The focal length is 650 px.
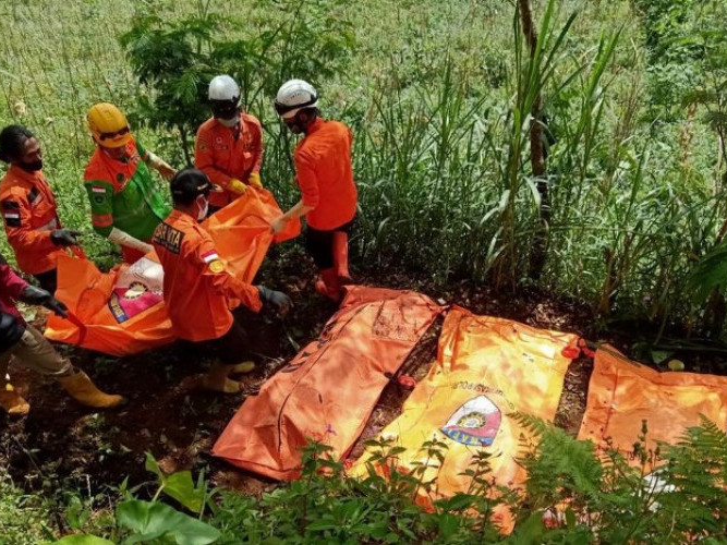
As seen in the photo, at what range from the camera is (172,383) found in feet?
11.2

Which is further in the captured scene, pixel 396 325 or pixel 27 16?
pixel 27 16

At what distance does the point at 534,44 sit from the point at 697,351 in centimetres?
182

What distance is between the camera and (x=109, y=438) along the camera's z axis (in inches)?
121

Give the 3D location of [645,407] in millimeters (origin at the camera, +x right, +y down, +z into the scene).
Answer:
(1324, 631, 3013)

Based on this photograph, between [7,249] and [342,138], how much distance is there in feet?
8.26

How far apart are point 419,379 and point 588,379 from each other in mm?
863

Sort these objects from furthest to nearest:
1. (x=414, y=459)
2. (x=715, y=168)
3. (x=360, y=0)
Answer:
1. (x=360, y=0)
2. (x=715, y=168)
3. (x=414, y=459)

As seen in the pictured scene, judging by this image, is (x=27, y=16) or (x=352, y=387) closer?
(x=352, y=387)

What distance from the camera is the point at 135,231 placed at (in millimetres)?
3677

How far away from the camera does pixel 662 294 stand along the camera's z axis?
11.0 ft

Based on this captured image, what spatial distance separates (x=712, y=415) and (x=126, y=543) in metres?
2.68

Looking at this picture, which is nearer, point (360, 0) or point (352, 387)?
point (352, 387)

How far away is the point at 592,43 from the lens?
21.2ft

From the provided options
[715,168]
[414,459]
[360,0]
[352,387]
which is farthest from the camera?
[360,0]

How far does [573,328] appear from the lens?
3632mm

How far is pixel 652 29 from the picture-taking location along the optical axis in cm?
640

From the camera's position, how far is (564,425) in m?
3.09

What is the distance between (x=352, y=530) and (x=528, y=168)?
9.12 ft

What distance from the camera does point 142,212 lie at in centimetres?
362

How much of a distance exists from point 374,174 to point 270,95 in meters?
0.79

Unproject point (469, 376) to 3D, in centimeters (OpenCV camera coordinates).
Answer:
(51, 50, 313)

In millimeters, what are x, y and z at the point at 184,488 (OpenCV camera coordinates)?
(-371, 449, 1361)
